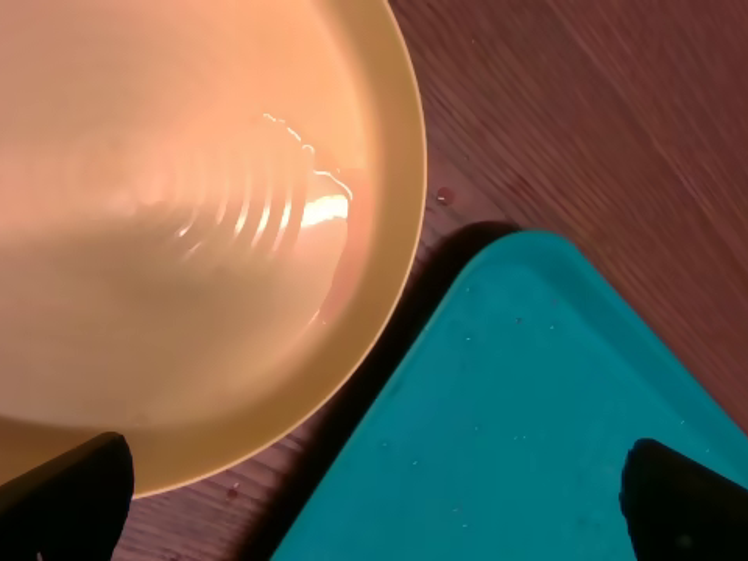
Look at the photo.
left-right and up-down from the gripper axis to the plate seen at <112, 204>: 8.2 cm to the left; 2.5 cm up.
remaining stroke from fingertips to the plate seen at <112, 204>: 7.9 cm.
